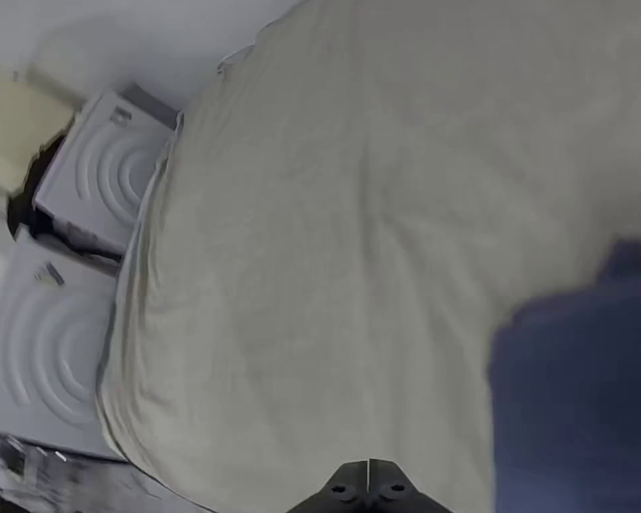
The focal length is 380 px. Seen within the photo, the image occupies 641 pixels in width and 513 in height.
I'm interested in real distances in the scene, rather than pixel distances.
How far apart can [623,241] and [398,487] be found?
0.205 m

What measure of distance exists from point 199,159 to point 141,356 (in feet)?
1.492

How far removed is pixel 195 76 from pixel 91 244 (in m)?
0.738

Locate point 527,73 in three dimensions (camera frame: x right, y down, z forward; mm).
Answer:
(181, -172, 287)

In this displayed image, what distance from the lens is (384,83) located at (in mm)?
436

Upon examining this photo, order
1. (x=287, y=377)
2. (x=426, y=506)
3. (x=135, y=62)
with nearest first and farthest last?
1. (x=426, y=506)
2. (x=287, y=377)
3. (x=135, y=62)

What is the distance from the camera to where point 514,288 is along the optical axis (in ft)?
0.734

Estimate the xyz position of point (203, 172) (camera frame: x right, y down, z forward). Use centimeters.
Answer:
(-24.9, -18.1, 77.7)

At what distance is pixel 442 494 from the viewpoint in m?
0.201

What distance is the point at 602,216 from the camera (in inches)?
7.74

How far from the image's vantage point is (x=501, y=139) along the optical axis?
278 mm

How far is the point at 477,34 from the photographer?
359 millimetres

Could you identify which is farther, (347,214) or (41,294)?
(41,294)

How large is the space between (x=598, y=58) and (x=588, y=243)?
0.598 ft

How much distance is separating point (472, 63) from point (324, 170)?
20.3cm

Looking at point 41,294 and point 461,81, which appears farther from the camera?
point 41,294

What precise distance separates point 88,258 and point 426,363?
1203 mm

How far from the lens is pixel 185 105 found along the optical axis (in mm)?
1482

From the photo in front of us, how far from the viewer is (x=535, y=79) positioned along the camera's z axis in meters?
0.278

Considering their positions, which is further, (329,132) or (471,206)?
(329,132)

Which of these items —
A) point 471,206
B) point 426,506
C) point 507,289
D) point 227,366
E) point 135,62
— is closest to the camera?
point 426,506

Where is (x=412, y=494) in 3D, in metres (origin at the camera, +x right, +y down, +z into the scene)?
(0.021, 0.057, 0.077)

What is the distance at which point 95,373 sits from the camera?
0.958 metres
